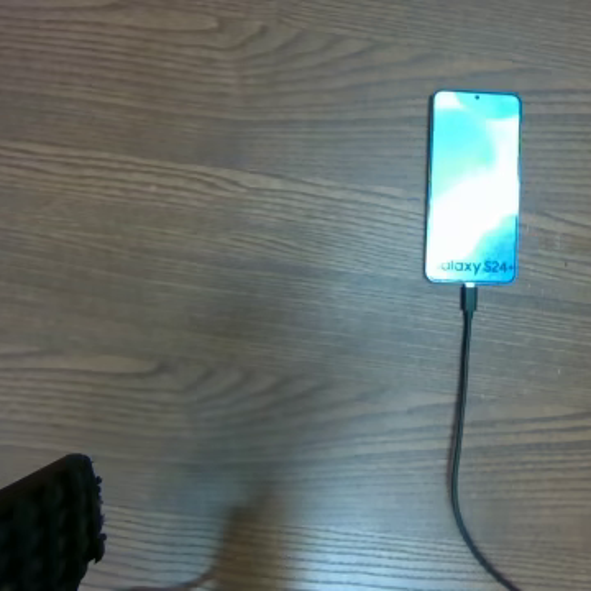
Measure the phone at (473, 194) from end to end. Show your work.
Real size: about 15.5 cm
Edge pixels: (470, 281), (477, 92)
Size in pixels = sqrt((477 - 470)^2 + (281 - 92)^2) = 189 px
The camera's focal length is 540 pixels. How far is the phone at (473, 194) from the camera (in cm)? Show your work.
Distance from the camera = focal length * real size / size in pixels = 540 * 15.5 / 189 = 44.3 cm
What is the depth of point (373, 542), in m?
0.44
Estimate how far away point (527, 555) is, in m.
0.45
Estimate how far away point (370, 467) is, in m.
0.44
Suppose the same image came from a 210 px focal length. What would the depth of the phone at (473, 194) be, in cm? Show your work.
Distance from the camera = focal length * real size / size in pixels = 210 * 15.5 / 189 = 17.2 cm
